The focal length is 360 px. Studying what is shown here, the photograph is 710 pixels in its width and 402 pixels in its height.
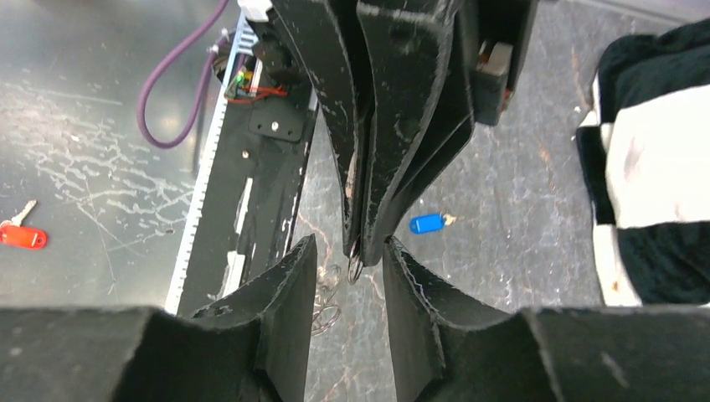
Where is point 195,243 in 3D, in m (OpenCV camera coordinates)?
(-0.193, 0.050, 0.442)

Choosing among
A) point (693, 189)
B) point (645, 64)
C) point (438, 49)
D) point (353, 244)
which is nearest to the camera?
point (438, 49)

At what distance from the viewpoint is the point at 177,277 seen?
0.435 metres

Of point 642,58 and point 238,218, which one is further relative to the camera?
point 642,58

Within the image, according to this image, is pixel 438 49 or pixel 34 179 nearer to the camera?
pixel 438 49

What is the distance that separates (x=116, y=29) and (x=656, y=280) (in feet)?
2.529

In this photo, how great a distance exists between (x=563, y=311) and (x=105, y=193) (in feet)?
1.699

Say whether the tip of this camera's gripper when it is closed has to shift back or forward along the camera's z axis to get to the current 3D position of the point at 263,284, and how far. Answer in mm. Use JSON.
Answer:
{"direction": "back", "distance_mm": 57}

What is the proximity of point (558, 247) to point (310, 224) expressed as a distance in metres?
0.348

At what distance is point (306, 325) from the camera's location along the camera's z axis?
4.49 inches

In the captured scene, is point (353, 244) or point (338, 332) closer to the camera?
point (353, 244)

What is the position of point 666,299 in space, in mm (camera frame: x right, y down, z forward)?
(402, 125, 460)

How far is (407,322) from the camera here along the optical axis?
81 millimetres

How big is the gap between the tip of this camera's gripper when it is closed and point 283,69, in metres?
0.298

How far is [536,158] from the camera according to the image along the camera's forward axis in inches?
20.49

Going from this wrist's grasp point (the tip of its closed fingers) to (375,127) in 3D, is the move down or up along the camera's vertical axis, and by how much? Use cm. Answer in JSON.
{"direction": "up", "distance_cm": 4.1}

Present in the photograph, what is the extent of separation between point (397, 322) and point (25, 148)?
1.762 feet

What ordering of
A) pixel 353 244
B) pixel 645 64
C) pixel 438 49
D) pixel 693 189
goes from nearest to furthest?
pixel 438 49 → pixel 353 244 → pixel 693 189 → pixel 645 64

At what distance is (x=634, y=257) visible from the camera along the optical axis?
1.550 feet

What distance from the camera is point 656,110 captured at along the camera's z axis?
448 millimetres

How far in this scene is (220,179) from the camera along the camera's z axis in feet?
1.497

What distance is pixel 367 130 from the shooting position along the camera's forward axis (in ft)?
0.413

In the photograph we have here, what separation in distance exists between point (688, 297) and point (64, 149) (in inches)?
31.38

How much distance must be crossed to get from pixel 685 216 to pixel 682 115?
11.9 centimetres

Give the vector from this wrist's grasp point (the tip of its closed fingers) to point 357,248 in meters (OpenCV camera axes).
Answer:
(0.004, 0.004, 0.013)

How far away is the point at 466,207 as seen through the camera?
1.630 feet

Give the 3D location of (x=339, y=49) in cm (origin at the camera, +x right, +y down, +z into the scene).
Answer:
(-0.4, -4.3, 10.1)
